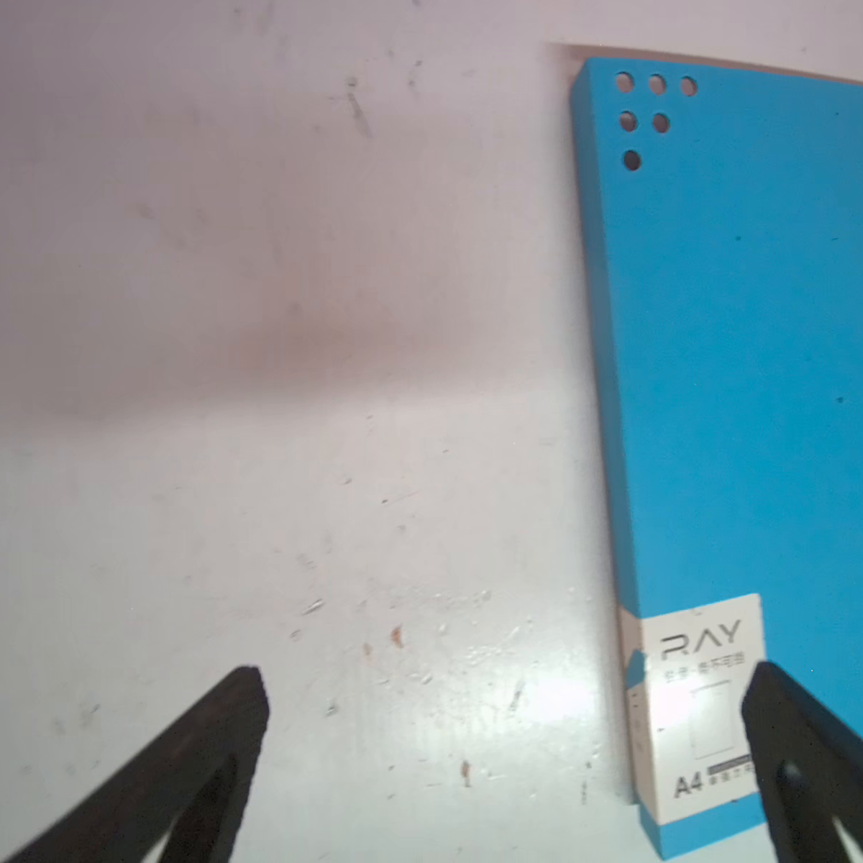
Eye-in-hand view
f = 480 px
Is the gripper going to be short of the blue folder even after moving 200 mm in the direction it points?
A: No
B: Yes
A: No
Alignment to the blue folder, two components please: lateral and vertical.
A: right: 136 mm, up: 34 mm
B: left: 136 mm, down: 34 mm
C: right: 136 mm, down: 34 mm
D: left: 136 mm, up: 34 mm
A: right: 136 mm, up: 34 mm
